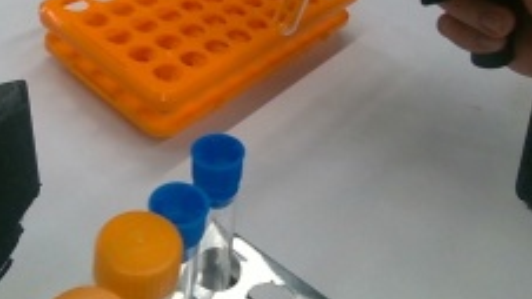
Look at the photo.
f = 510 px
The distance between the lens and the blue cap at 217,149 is 16 centimetres.
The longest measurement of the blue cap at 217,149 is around 2 centimetres.
